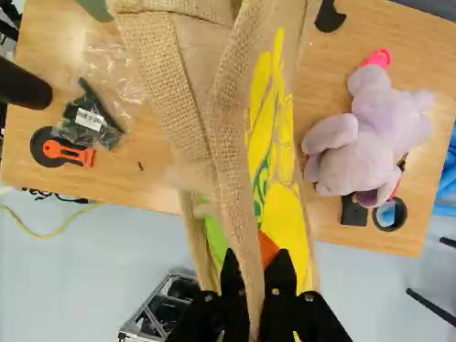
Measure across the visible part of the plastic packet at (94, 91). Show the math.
True size ≈ 15.1 cm
Opposite edges: (71, 82), (135, 109)
Apparent size = sqrt((135 - 71)^2 + (109 - 82)^2) = 69 px
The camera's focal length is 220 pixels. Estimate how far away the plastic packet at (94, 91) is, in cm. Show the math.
Depth = focal length * true size / apparent size = 220 * 15.1 / 69 = 48.1 cm
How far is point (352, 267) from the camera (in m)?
1.337
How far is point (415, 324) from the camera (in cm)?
141.1
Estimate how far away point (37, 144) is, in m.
0.489
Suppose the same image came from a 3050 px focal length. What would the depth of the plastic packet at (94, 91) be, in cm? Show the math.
Depth = focal length * true size / apparent size = 3050 * 15.1 / 69 = 667.5 cm
